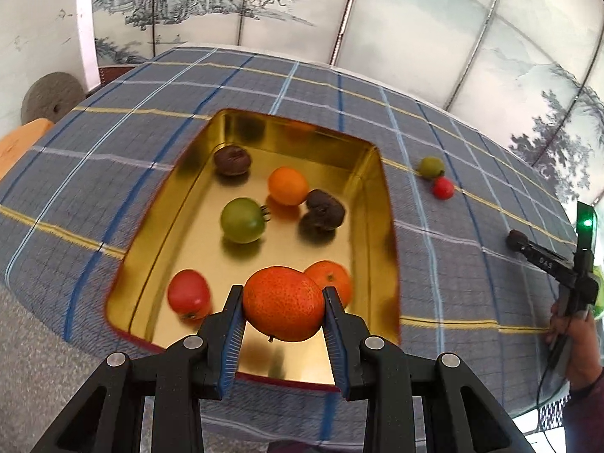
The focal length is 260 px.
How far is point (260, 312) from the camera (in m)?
0.101
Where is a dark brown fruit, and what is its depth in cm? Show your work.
Position in the image: (232, 160)
Edge pixels: (213, 160), (251, 160)
Size in pixels = 251 - 213 = 38 px
Actual size ~ 3.7 cm
Distance from the camera = focal length * actual size / size in pixels = 260 * 3.7 / 38 = 25.3 cm
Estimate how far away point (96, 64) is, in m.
1.094
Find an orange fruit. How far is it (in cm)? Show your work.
Position in the image: (284, 306)
Edge pixels: (242, 302), (324, 305)
Size in pixels = sqrt((324 - 242)**2 + (305 - 302)**2) = 82 px
Actual size ~ 3.4 cm
Distance from the camera = focal length * actual size / size in pixels = 260 * 3.4 / 82 = 10.8 cm
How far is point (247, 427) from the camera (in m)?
0.136
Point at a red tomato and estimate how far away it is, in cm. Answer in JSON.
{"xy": [187, 293], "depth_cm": 15.3}
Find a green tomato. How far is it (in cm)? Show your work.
Position in the image: (242, 218)
Edge pixels: (242, 197), (242, 243)
Size in pixels = 243 - 197 = 46 px
Actual size ~ 3.5 cm
Distance from the camera = focal length * actual size / size in pixels = 260 * 3.5 / 46 = 19.8 cm
